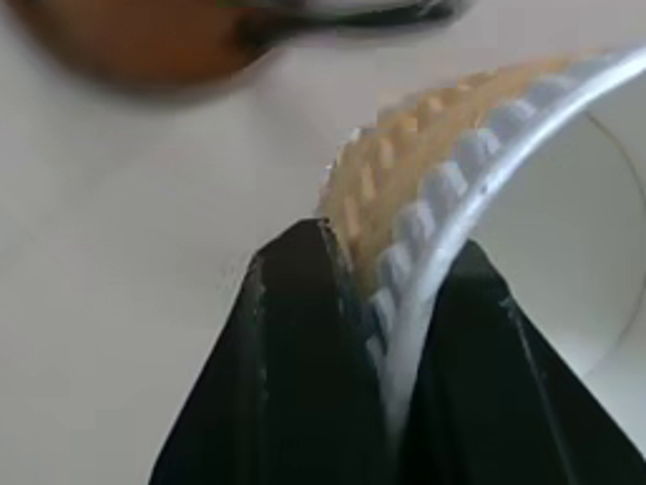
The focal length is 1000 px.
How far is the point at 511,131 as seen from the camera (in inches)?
2.80

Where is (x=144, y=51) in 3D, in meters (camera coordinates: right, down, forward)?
(-0.048, -0.052, 0.263)

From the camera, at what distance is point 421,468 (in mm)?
68

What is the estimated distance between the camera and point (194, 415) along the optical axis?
0.067 meters

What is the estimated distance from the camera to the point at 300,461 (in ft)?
0.203

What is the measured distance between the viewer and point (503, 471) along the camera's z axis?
64 millimetres

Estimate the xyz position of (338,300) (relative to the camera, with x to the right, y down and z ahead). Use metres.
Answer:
(0.001, 0.004, 0.072)

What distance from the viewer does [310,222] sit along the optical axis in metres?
0.083

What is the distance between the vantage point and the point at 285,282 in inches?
2.90

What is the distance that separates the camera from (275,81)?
0.964 ft

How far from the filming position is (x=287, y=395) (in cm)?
6.5
